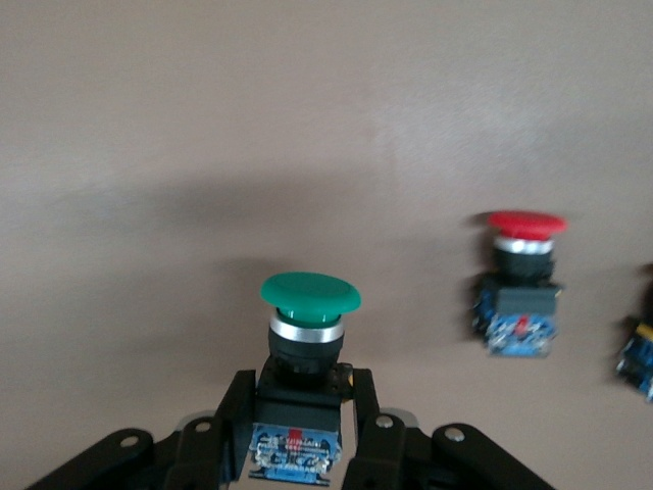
1. the depth at the green button at (311, 298) (inches)? Round it.
6
2. Depth estimate for the red-capped button at (524, 225), please. Give it in inches. Round it.
8
3. Does the green button at (311, 298) have a width larger than 3 in? True or false?
false
